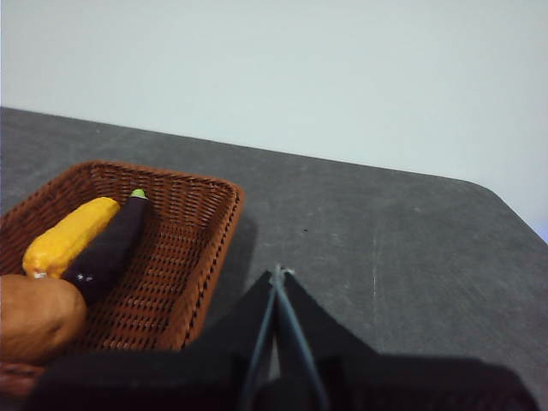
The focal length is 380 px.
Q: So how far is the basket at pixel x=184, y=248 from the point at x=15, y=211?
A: 6.1 inches
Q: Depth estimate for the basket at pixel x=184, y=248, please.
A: 16.5 inches
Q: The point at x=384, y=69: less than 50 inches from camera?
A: yes
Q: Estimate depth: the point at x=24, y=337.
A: 9.6 inches
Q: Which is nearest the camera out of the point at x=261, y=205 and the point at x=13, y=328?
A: the point at x=13, y=328
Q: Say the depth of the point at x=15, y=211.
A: 13.5 inches
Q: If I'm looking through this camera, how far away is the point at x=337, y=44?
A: 25.9 inches
